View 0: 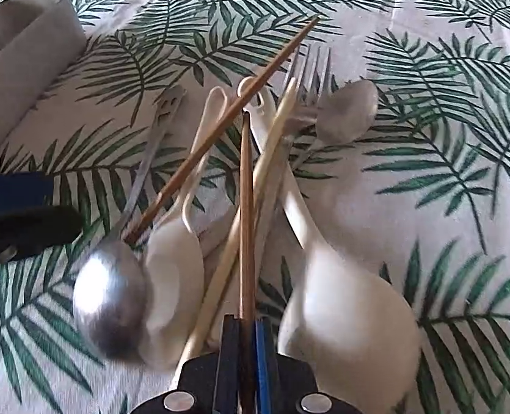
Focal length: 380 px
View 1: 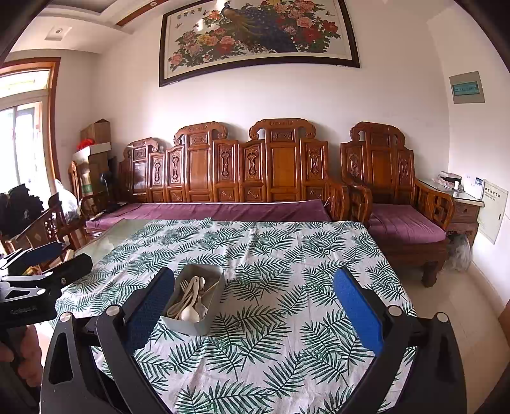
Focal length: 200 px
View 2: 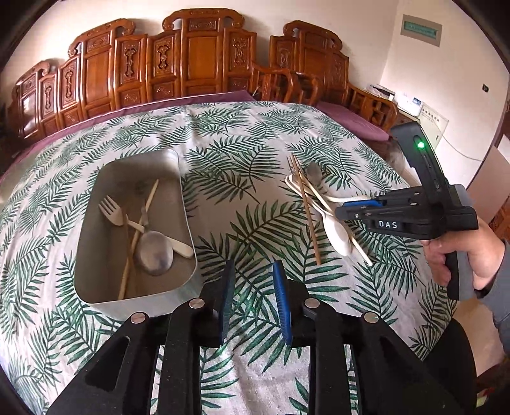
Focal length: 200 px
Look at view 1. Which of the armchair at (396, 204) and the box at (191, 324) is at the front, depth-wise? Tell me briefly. The box is nearer the lens.
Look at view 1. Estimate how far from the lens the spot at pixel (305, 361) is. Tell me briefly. About 29.4 centimeters from the camera.
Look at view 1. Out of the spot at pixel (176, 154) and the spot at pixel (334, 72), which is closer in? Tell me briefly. The spot at pixel (334, 72), it seems.
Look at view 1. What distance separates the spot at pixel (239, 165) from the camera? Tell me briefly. Roughly 152.0 centimeters.
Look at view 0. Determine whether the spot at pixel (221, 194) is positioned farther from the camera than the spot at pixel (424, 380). Yes
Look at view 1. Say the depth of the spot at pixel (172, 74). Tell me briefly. 137.2 centimeters.
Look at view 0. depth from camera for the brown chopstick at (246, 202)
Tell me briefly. It's about 15.4 centimeters away.
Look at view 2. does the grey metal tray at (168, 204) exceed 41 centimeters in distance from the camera No
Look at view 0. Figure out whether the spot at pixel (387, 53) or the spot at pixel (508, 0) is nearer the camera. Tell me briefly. The nearer one is the spot at pixel (387, 53).
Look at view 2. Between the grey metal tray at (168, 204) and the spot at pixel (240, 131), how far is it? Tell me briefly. Roughly 26.7 centimeters.
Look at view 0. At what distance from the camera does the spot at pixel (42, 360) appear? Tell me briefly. Maybe 14.0 centimeters.
